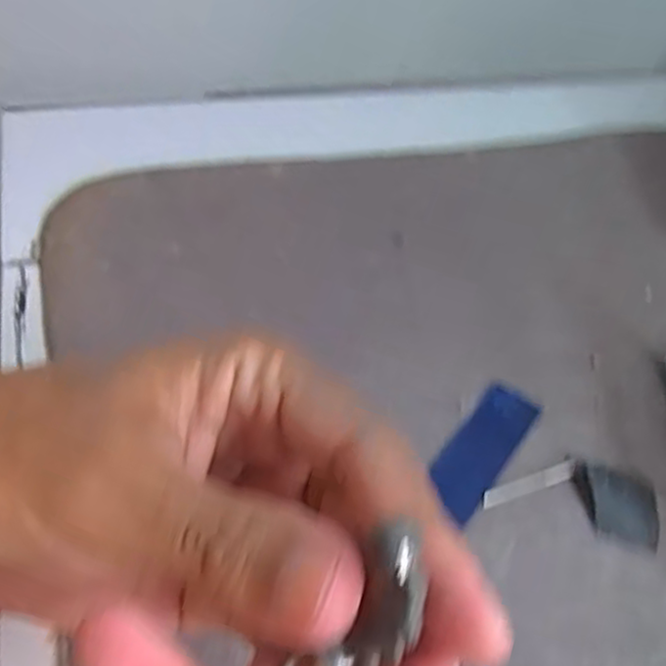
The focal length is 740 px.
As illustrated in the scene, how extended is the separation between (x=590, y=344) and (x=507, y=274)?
0.046 m

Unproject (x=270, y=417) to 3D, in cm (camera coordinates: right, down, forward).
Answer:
(-1.3, 1.9, 15.5)

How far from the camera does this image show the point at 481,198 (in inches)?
13.76

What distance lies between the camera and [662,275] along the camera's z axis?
0.331 metres

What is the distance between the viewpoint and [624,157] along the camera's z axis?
371 millimetres

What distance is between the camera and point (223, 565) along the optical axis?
11.8 centimetres

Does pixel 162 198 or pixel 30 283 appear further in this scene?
pixel 162 198

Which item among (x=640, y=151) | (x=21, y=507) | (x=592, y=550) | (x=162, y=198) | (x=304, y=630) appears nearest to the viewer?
(x=304, y=630)

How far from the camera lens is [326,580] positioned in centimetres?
10.8

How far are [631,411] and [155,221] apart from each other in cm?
20.3

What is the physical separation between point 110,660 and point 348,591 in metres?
0.043

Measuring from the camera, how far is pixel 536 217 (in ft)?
1.128

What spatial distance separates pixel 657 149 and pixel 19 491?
34.5cm

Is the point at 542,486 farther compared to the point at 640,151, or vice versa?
the point at 640,151

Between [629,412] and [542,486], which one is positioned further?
[629,412]

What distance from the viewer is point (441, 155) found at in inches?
14.33

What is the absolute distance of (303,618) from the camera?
0.110m

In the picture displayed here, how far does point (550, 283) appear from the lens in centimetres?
32.0

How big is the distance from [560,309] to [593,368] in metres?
0.029

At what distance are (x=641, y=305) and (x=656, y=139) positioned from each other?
0.356 feet

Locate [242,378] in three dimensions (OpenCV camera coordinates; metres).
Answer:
(-0.020, 0.011, 0.156)

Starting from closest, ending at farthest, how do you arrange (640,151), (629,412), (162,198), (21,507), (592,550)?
1. (21,507)
2. (592,550)
3. (629,412)
4. (162,198)
5. (640,151)

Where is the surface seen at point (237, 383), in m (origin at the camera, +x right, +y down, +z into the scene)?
(-0.021, 0.012, 0.156)
